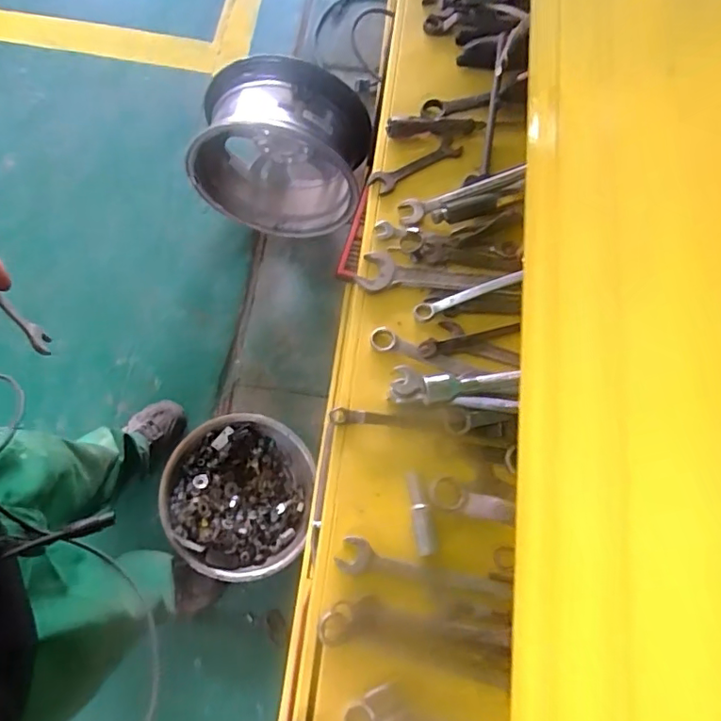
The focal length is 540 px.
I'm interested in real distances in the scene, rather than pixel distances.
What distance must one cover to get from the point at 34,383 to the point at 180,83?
3.219 feet

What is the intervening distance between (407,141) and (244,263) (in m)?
0.841

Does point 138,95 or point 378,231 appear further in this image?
point 138,95

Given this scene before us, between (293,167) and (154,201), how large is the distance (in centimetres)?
38.1

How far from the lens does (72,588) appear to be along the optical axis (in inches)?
22.93

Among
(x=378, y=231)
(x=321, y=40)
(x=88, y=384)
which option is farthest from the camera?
(x=321, y=40)

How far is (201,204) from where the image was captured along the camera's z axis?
1.363 m

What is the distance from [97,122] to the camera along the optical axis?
151.4 cm

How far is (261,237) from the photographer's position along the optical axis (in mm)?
1436

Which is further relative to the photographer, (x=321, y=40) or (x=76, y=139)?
(x=321, y=40)

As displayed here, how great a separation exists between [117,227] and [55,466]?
0.898 m

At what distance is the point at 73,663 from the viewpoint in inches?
19.79

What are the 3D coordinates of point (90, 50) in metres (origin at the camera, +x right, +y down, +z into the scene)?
(-0.822, -0.946, 1.541)

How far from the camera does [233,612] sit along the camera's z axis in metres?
1.195

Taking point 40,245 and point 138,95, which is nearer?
point 40,245

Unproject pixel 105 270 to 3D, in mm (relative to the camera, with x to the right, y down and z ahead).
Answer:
(-662, -235, 1322)

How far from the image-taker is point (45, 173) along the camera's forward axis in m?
1.432

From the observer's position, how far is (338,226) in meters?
1.395

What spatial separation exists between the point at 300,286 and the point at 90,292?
0.544 m

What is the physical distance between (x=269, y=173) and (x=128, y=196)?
38.6 cm

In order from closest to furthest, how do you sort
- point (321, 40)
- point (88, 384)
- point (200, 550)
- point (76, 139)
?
point (200, 550)
point (88, 384)
point (76, 139)
point (321, 40)

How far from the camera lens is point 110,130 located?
1512 mm

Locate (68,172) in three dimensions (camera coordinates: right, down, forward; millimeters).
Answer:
(-833, -539, 1440)
